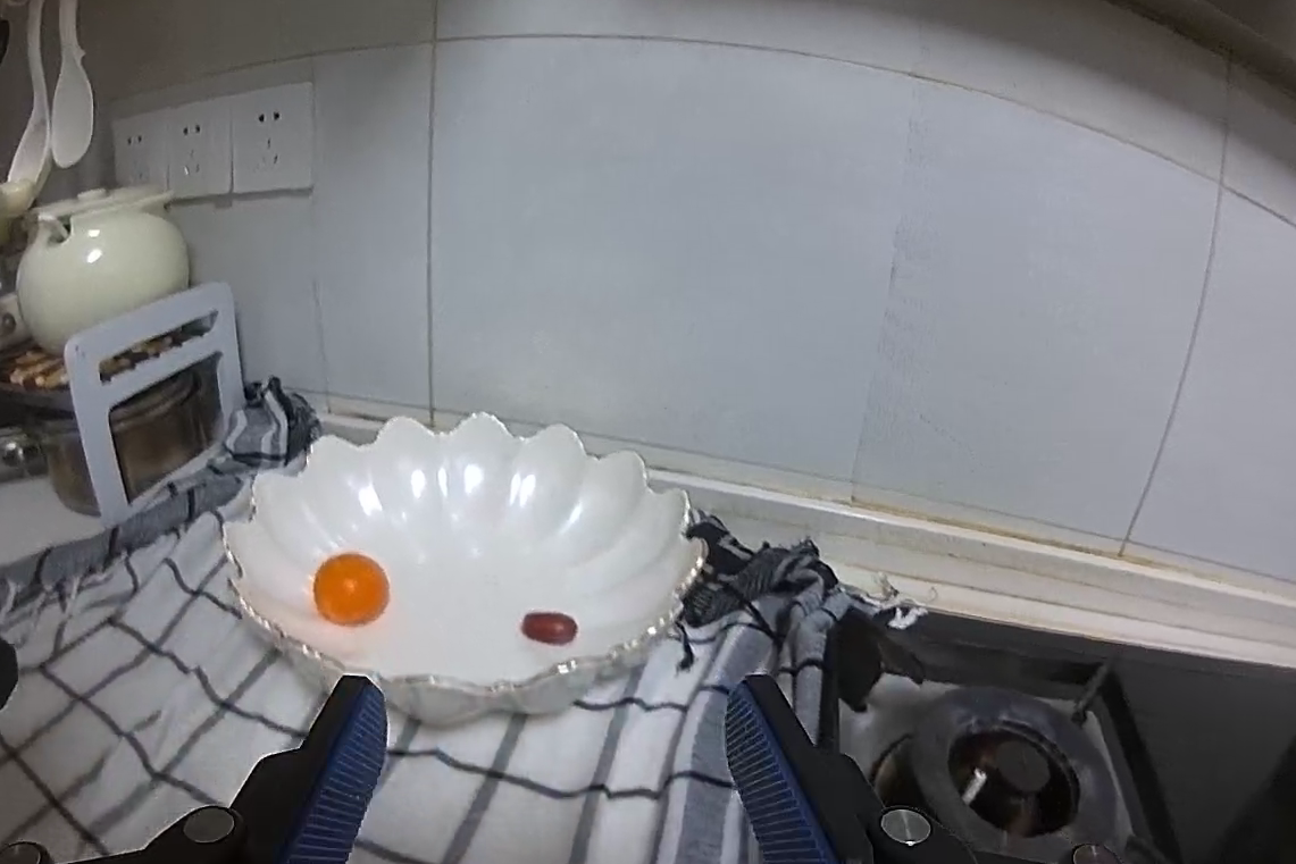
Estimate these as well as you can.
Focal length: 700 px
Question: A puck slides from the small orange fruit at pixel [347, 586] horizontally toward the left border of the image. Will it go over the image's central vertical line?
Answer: no

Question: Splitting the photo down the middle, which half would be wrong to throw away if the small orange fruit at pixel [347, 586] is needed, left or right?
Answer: left

